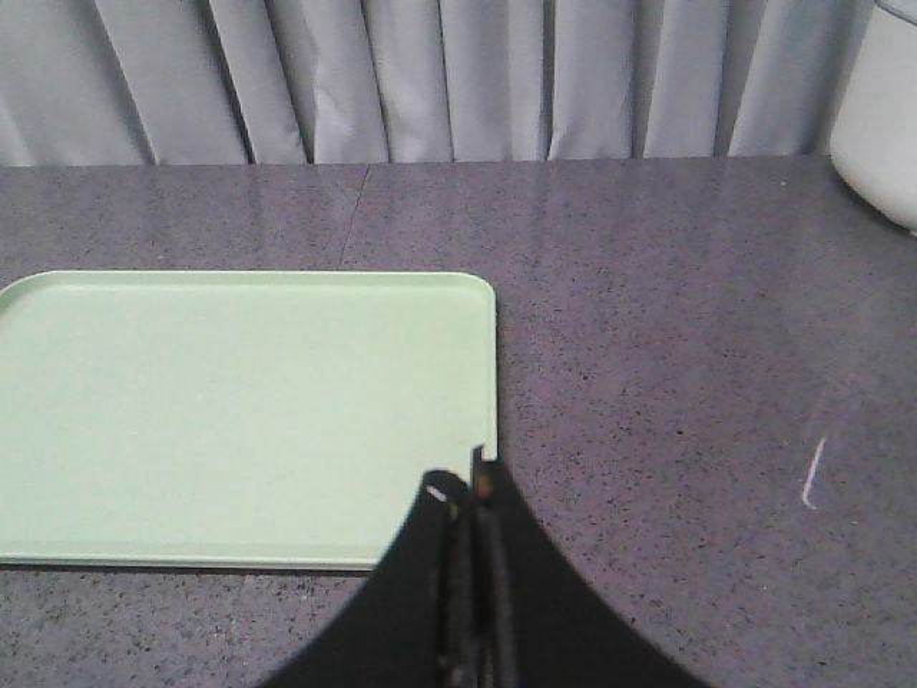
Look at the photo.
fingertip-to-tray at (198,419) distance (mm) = 358
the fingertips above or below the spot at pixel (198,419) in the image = below
